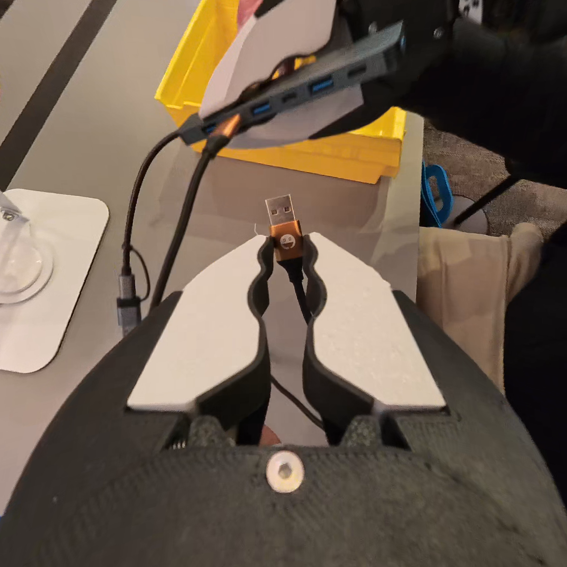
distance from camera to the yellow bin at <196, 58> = 38.2 cm
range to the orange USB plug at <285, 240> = 13.9 cm
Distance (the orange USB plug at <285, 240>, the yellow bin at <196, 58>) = 39.0 cm
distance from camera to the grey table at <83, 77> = 47.8 cm
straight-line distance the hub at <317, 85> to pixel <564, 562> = 16.4 cm
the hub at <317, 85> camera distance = 13.6 cm
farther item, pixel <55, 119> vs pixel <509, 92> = pixel <55, 119>
